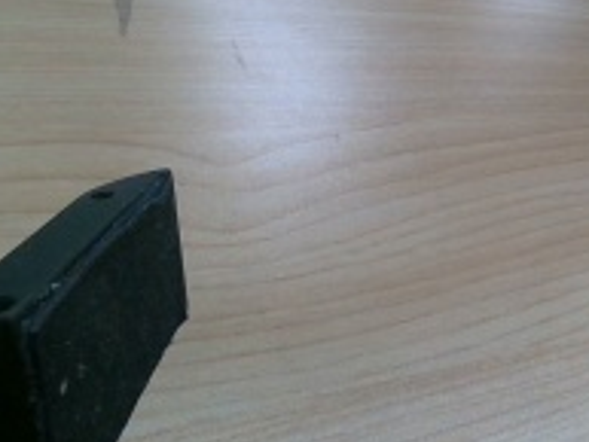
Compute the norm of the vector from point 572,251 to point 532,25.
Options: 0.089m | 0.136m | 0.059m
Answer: 0.136m
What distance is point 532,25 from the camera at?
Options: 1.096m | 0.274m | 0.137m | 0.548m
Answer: 0.274m
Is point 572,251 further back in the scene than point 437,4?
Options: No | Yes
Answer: No
